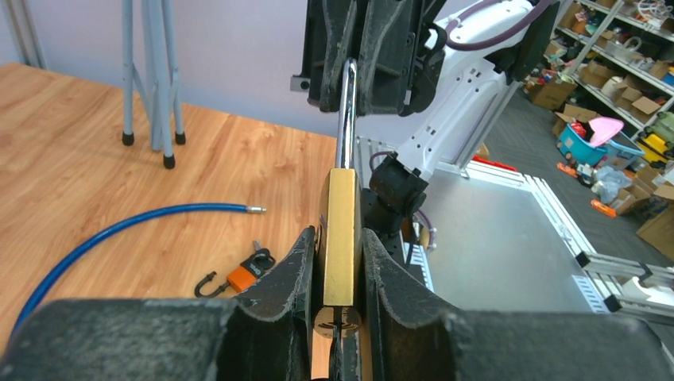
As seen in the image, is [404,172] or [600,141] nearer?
[404,172]

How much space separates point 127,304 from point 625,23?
5.569 m

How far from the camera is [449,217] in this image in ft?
2.424

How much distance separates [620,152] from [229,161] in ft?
12.729

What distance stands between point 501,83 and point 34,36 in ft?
3.006

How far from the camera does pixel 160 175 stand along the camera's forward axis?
23.22 inches

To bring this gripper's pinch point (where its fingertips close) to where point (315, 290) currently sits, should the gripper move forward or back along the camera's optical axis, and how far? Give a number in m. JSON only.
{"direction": "back", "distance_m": 0.067}

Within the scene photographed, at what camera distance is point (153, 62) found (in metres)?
0.507

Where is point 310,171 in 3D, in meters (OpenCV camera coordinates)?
(-0.068, -0.046, 0.718)

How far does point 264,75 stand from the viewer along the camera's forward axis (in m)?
0.763

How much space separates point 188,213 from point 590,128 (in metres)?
4.073

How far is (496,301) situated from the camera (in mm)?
594

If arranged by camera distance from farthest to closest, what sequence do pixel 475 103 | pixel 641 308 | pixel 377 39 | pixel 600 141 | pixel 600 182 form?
1. pixel 600 141
2. pixel 600 182
3. pixel 641 308
4. pixel 475 103
5. pixel 377 39

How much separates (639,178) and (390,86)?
3.811 meters

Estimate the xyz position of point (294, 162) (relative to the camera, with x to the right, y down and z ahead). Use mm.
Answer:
(-103, -66, 728)

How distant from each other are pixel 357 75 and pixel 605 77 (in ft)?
17.153

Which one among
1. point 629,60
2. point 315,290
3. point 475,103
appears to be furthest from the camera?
point 629,60

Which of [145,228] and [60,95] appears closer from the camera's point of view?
[145,228]

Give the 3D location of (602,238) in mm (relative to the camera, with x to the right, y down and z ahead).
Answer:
(1883, 327, 2474)

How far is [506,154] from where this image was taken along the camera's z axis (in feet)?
10.100

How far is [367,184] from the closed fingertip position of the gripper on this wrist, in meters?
0.603

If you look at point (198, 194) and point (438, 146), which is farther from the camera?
point (198, 194)

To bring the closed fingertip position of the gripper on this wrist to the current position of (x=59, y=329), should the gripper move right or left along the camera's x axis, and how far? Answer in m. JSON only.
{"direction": "left", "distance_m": 0.026}

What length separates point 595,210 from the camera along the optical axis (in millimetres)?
2781

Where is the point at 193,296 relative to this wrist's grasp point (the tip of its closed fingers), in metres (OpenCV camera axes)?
(-0.195, 0.118, 0.299)

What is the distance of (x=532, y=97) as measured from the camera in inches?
172.08

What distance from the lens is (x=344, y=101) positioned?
143mm
